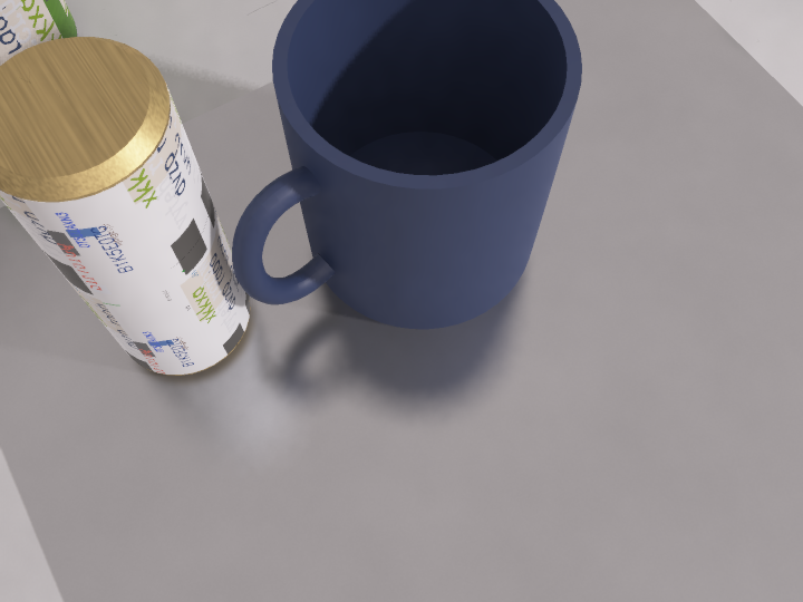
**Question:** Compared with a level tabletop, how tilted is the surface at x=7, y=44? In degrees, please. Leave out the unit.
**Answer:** 90

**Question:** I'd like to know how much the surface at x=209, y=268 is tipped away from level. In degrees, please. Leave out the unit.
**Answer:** 90

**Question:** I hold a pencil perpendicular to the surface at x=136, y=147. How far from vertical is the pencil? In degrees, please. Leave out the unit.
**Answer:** 45

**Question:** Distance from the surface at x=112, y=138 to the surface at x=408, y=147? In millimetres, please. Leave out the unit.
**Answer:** 171

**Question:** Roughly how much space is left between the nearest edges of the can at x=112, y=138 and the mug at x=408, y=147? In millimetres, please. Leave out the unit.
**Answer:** 5

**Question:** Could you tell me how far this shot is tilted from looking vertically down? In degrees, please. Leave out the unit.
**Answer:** 25

